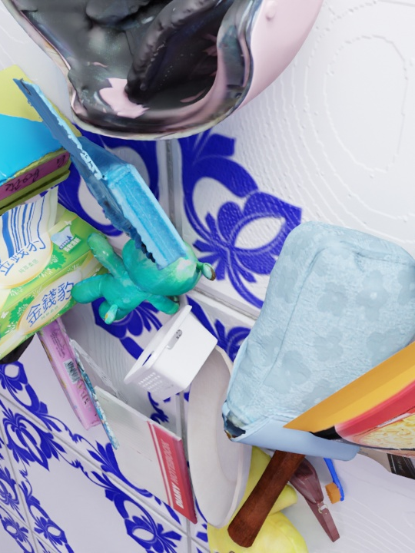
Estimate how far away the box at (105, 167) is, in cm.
61.6
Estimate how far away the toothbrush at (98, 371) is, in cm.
91.6
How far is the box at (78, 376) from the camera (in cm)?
95.3
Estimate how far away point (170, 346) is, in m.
0.736
